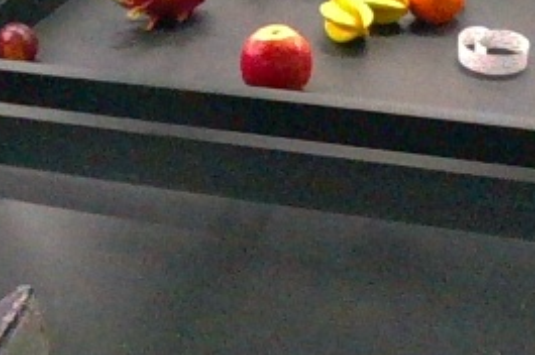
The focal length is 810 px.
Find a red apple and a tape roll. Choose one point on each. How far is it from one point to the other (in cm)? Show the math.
Red apple: at (275, 51), depth ≈ 101.0 cm
Tape roll: at (485, 51), depth ≈ 110.8 cm
Difference across the image ≈ 28.7 cm
Depth difference = 110.8 - 101.0 = 9.8 cm
Total distance = sqrt(difference across the image^2 + depth difference^2) = sqrt(28.7^2 + 9.8^2) = 30.3 cm
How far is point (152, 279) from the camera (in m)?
0.734
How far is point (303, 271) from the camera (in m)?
0.743
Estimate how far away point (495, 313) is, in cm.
69.1
